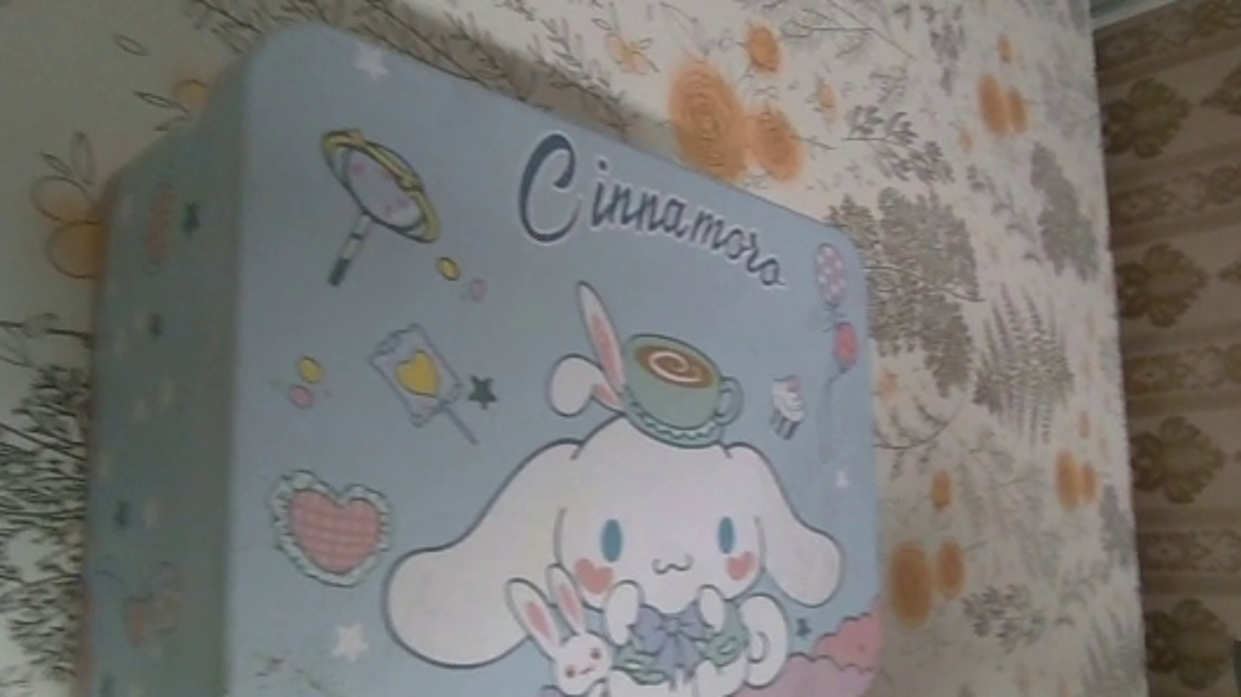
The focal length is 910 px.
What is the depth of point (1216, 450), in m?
0.691
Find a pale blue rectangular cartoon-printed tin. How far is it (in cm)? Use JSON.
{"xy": [484, 475], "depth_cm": 15.7}
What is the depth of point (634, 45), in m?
0.309
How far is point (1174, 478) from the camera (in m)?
0.708
